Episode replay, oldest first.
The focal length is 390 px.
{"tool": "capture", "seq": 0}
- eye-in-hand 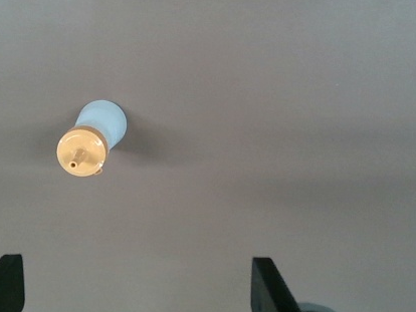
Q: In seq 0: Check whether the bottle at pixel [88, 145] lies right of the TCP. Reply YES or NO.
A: NO
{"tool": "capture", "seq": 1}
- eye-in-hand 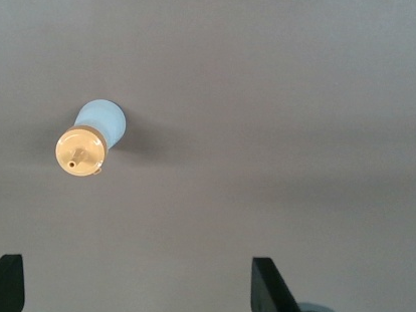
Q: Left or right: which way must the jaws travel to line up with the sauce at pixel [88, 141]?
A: left
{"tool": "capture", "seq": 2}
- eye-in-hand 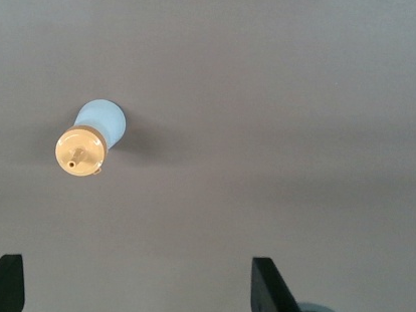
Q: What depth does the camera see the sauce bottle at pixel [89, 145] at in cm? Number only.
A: 41.3
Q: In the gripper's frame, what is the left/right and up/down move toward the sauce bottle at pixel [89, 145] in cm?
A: left by 6.8; up by 0.9
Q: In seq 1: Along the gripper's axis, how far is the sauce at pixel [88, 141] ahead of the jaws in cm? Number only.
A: 25.2
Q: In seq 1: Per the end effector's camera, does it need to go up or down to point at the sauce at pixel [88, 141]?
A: up
